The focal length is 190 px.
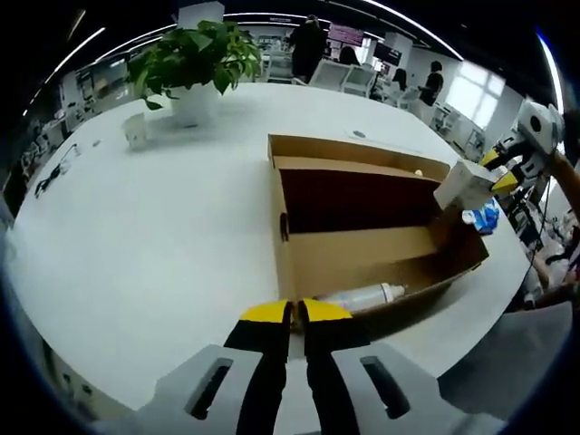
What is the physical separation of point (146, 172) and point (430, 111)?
4.199 meters

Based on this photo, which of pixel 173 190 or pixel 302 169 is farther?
pixel 173 190

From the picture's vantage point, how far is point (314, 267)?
22.8 centimetres

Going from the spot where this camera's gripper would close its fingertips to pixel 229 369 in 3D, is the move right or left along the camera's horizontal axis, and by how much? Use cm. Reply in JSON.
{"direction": "left", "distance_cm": 2.1}

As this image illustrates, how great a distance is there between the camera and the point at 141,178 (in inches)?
11.26

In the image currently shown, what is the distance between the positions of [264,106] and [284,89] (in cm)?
30.4

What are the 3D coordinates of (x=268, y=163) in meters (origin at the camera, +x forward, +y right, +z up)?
(0.354, -0.054, 0.098)

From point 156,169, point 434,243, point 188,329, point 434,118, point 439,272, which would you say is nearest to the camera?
point 188,329

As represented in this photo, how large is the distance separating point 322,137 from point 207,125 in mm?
310

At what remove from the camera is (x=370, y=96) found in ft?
9.770

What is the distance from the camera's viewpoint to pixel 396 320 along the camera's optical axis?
0.638ft

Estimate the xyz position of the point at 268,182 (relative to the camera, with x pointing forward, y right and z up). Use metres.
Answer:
(0.319, -0.048, 0.055)

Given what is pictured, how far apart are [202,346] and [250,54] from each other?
0.613 metres

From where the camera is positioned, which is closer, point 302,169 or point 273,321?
point 273,321

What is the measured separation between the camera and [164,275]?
18.9 cm

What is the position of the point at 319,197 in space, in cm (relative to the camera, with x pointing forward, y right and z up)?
(23.6, 2.8, 2.2)

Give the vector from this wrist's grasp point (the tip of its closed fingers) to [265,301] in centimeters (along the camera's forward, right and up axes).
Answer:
(7.3, -3.2, -4.6)

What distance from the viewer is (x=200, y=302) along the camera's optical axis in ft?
0.596

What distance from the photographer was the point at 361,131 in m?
0.535

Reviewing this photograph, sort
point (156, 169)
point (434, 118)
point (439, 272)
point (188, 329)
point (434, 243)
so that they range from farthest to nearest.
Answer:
point (434, 118), point (156, 169), point (434, 243), point (439, 272), point (188, 329)

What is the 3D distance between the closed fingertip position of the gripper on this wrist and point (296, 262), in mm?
106

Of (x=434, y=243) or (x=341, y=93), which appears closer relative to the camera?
(x=434, y=243)

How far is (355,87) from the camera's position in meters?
2.192

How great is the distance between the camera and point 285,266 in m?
0.140

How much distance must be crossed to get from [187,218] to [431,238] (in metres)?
0.410

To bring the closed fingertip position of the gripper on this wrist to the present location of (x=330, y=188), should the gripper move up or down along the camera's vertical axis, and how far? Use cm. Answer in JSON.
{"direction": "up", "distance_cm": 8.3}

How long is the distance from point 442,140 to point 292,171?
103.8cm
